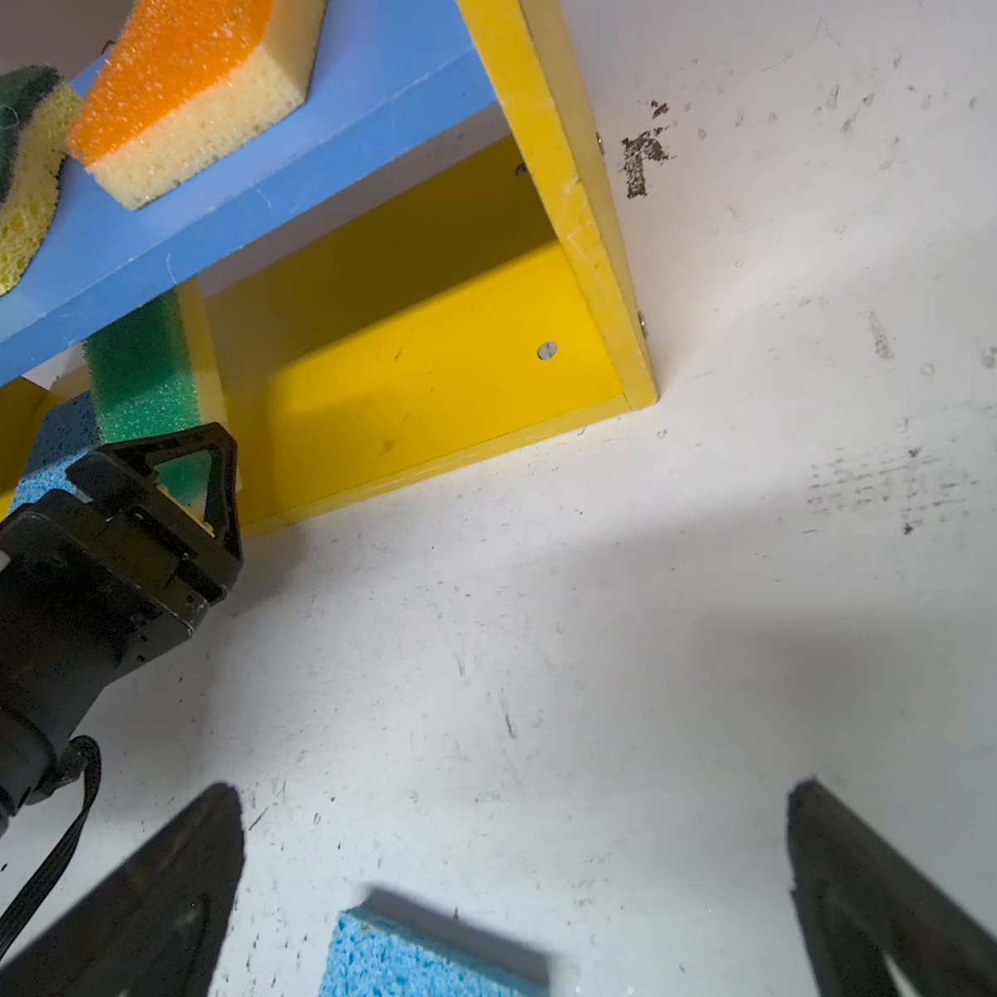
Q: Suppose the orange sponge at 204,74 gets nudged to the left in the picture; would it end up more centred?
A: no
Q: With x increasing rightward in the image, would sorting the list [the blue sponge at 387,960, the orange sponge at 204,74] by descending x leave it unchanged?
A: yes
